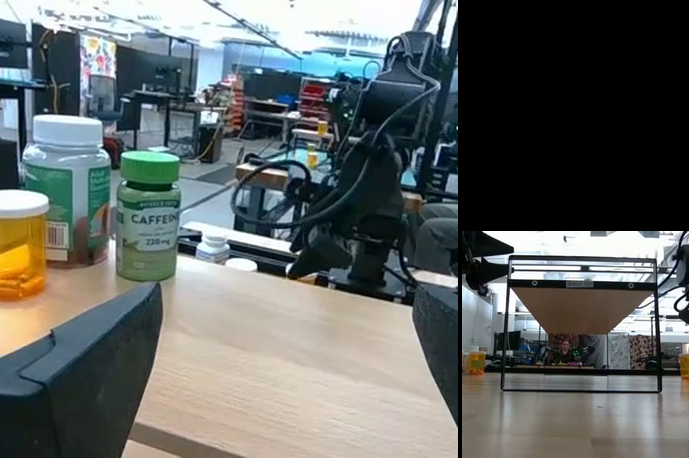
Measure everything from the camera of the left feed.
How far do I shift left or right to line up with the green-capped green bottle at pixel (148, 214) (meters)? A rough figure will do.
Left 0.09 meters
Distance of the orange white-capped pill bottle at pixel (10, 242) from the gripper fingertips (meters)? A rough figure will do.
0.23 meters
